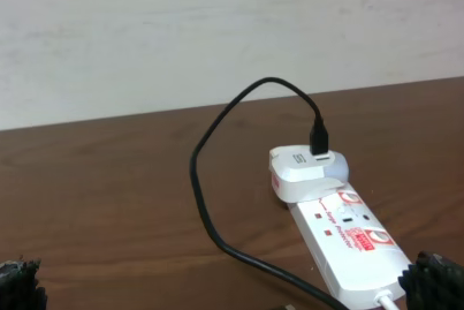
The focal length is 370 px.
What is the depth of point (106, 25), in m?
0.547
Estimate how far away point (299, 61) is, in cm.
61.4
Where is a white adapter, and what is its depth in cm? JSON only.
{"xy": [360, 259], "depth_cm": 28.4}
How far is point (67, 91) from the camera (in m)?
0.586
